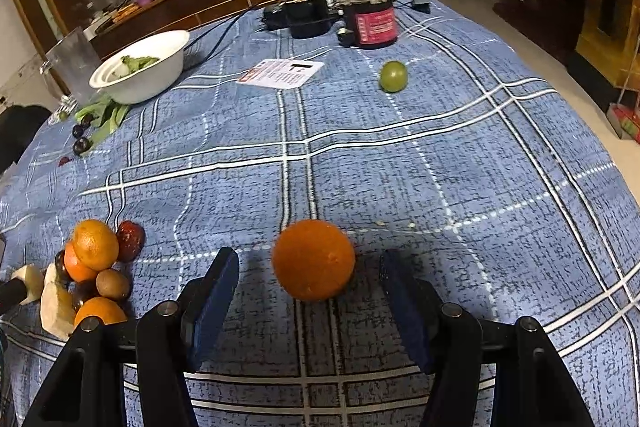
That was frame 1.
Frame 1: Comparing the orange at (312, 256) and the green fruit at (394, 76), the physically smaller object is the green fruit.
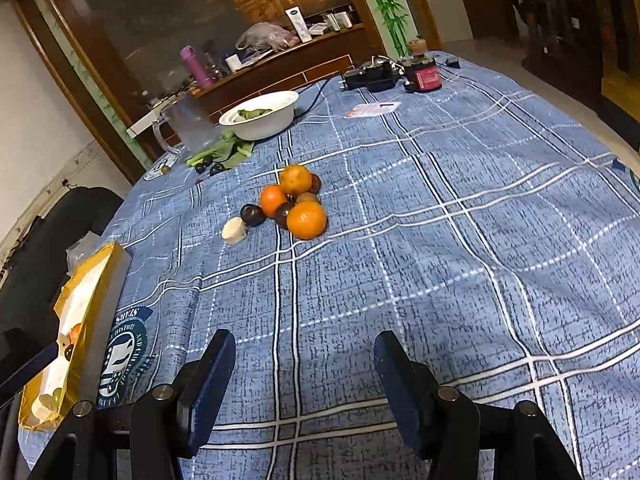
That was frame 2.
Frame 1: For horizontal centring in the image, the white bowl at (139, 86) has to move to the right.
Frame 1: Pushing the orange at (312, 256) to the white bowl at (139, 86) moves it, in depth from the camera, farther
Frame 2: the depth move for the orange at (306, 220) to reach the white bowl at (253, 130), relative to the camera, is farther
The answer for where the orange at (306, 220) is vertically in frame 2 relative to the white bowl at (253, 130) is down.
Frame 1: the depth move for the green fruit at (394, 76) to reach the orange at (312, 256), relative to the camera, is closer
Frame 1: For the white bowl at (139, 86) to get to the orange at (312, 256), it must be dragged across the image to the right.
